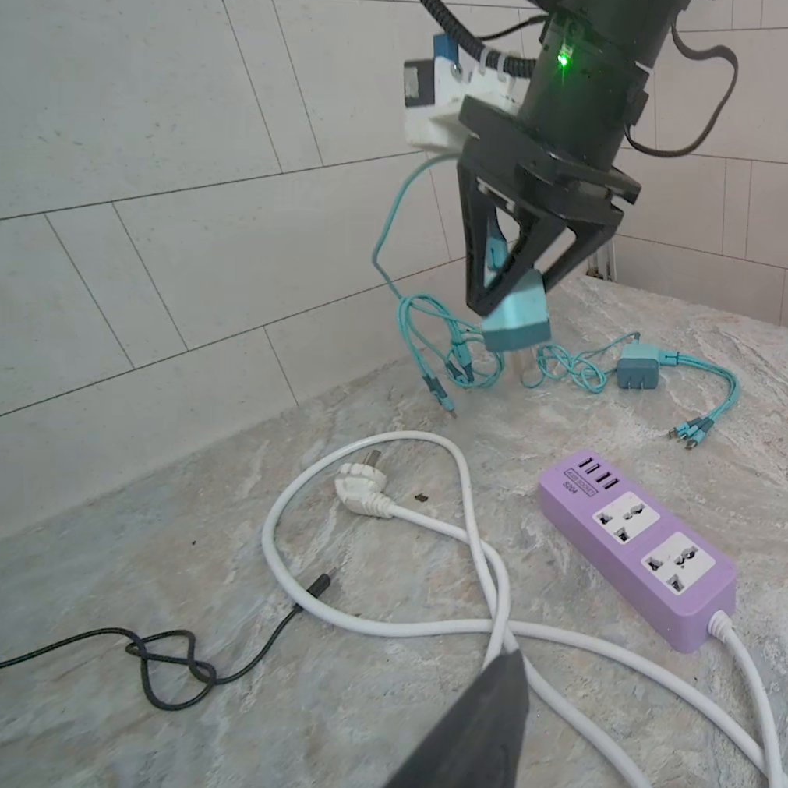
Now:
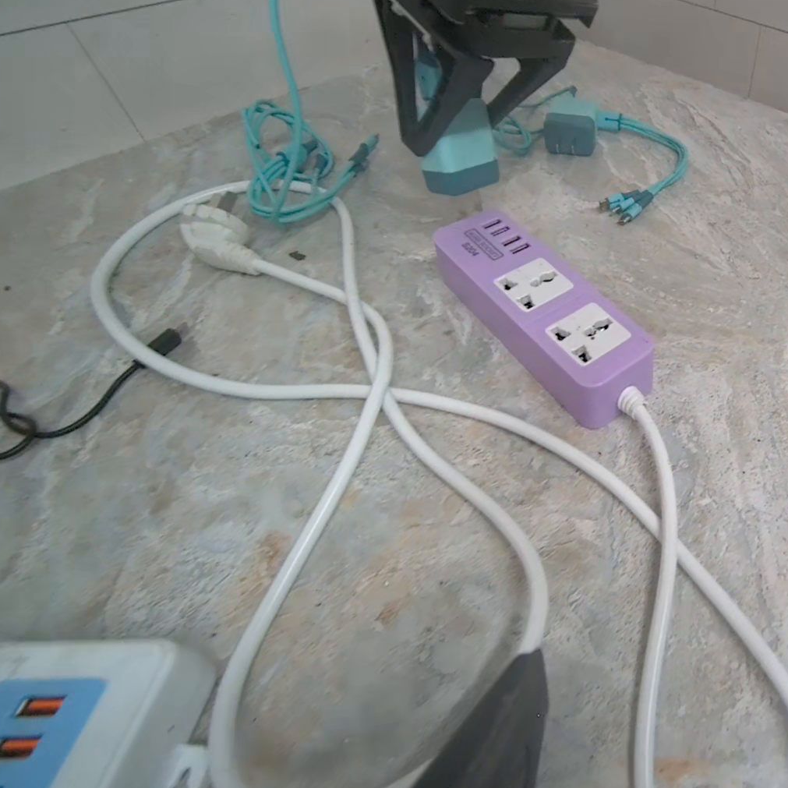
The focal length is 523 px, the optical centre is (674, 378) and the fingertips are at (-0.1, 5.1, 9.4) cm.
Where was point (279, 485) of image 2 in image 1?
[414, 724]
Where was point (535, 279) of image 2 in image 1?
[626, 512]
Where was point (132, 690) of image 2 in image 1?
out of view
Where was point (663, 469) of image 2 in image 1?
[758, 694]
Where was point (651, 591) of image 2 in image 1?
out of view
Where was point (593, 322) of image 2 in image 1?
[681, 551]
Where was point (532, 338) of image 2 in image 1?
[629, 568]
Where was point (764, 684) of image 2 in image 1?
out of view
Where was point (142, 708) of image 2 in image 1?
out of view
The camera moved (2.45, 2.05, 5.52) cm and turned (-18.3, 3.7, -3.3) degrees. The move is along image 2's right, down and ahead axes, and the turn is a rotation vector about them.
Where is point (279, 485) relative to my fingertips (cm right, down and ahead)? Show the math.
Match in image 1: (414, 724)
Lens distortion: small
With the camera's turn undone = (414, 724) rotated by (18.3, -3.7, 3.3) degrees = (396, 513)
Parallax in x = 396 − 279 = 117 px
Pixels from centre = 396 − 674 = -278 px
Depth = (focal length × move right − pixels from centre × move ahead) / parallax = (523 × 2.45 − (-278) × 5.52) / 117 = (1281.35 − (-1534.56)) / 117 = 2815.91 / 117 = 24.1 cm
Right of the camera ≈ -18.2 cm
Down from the camera ≈ 4.6 cm
From the fingertips = (right, down, depth) − fingertips = (-18.2, 4.6, 24.1) − (-0.1, 5.1, 9.4) = (-18.1, -0.5, 14.7) cm
Between the fingers? no
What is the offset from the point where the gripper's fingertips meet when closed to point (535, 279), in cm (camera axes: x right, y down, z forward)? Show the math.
Match in image 1: (626, 512)
Lens distortion: small, but non-square pixels can throw off triangulation
Depth by eye ≈ 30.5 cm
Right of the camera ≈ -8.1 cm
Down from the camera ≈ -5.4 cm
From the fingertips = (right, down, depth) − fingertips = (-8.1, -5.4, 30.5) − (-0.1, 5.1, 9.4) = (-8.0, -10.5, 21.1) cm
Between the fingers? no
